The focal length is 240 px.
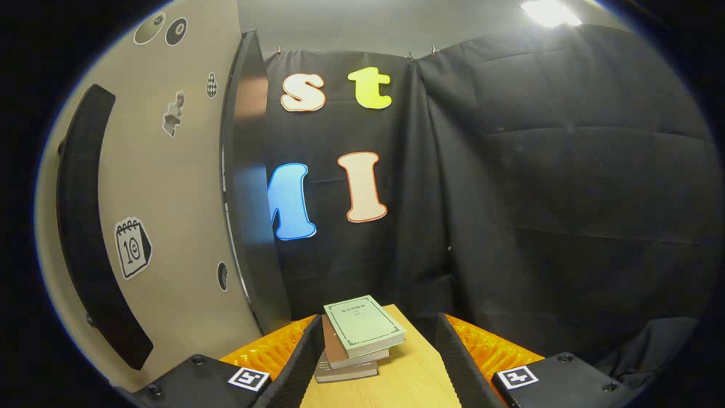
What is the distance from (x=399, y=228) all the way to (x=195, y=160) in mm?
819

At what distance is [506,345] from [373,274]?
86.2 centimetres

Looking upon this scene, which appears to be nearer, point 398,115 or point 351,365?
point 351,365

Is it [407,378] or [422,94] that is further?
[422,94]

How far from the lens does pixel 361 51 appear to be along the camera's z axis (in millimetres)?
934

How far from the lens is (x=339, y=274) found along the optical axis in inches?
33.83

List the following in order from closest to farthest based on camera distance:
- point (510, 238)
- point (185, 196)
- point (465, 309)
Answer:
point (185, 196) < point (510, 238) < point (465, 309)

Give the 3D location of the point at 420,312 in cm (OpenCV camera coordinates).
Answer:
(26.4, 57.0, 93.9)

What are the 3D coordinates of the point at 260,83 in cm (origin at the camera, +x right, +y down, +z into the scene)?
(-26.7, -35.8, 47.9)

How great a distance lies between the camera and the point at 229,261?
11.80 inches

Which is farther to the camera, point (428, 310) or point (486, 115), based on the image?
point (428, 310)

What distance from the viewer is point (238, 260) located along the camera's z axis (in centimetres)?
32.2

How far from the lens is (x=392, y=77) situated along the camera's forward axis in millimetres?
960

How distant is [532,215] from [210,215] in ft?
2.729

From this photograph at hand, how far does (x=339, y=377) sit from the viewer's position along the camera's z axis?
17.13 inches

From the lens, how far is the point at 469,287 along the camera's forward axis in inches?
31.69

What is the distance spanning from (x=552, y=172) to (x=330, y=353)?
882 mm

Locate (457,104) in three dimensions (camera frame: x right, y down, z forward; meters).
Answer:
(0.374, -0.469, 0.801)

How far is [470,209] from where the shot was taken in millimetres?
808

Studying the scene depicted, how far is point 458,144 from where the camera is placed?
0.828 m

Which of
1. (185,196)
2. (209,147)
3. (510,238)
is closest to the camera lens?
(185,196)

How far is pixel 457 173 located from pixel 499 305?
614mm

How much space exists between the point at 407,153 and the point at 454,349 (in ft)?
3.002
